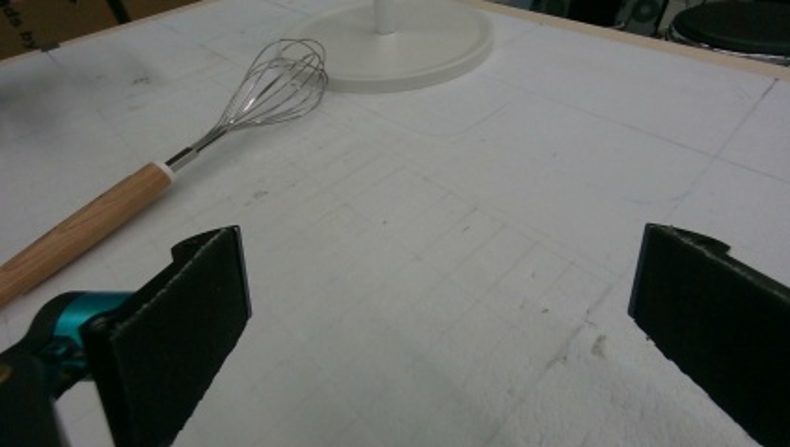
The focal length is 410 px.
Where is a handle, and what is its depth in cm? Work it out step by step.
Location: (77, 233)
Opposite edges: (69, 216), (90, 245)
Apparent size = √((90 − 69)² + (245 − 216)²) = 36 px
Actual size ≈ 1.9 cm
Distance = focal length × actual size ÷ apparent size = 410 × 1.9 ÷ 36 = 21.6 cm
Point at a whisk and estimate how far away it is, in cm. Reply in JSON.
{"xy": [278, 94], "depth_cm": 34.3}
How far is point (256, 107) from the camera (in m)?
0.326
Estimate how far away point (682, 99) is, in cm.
27.2
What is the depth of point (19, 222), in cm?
24.7
